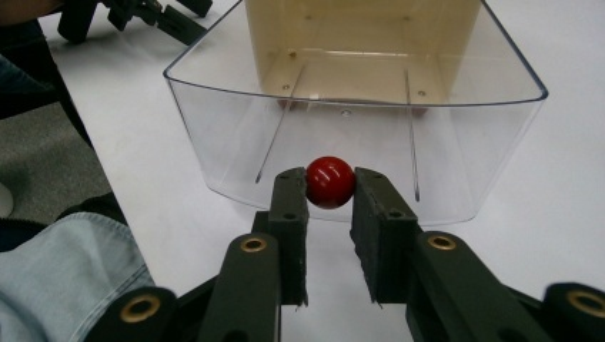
What's the camera depth reading for the spot at pixel [530, 166]? Report lengths in mm.
188 millimeters
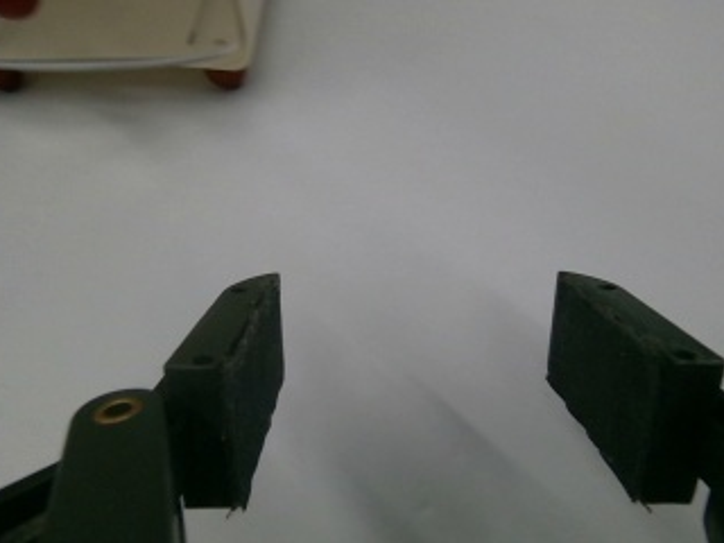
What's the camera depth reading for the spot at pixel [496, 243]? Report lengths in mm.
159 millimeters
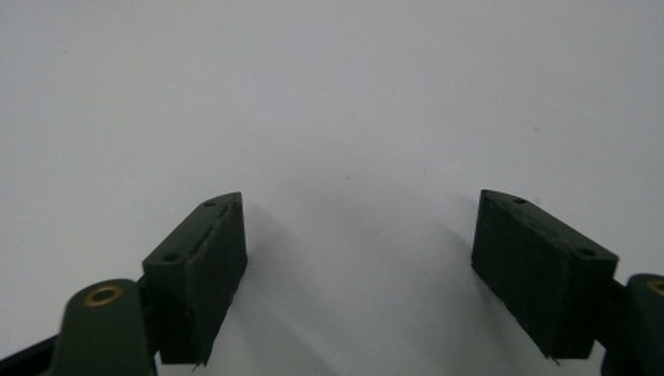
What's the camera depth reading for the spot at pixel [199, 63]? Report lengths in mm.
146 millimeters
